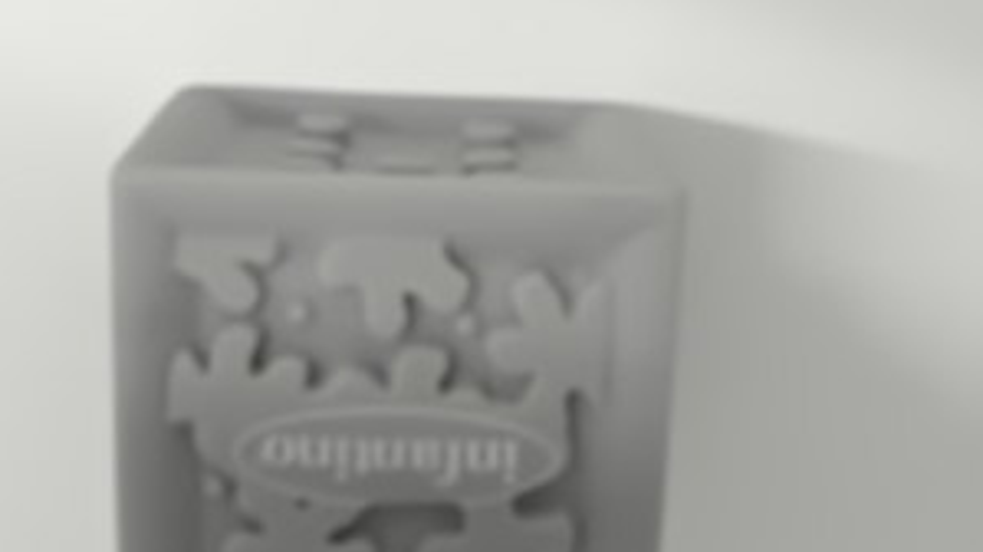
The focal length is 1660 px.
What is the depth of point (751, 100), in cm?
20.2
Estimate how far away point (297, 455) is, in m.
0.163
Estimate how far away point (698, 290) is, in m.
0.209
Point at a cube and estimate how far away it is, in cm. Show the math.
Position in the image: (396, 310)
Opposite edges: (117, 378), (669, 402)
Span in the image = sqrt((669 - 117)**2 + (402 - 378)**2) = 553 px
True span ~ 5.4 cm
Depth = focal length * true span / span in the image = 1660 * 5.4 / 553 = 16.2 cm
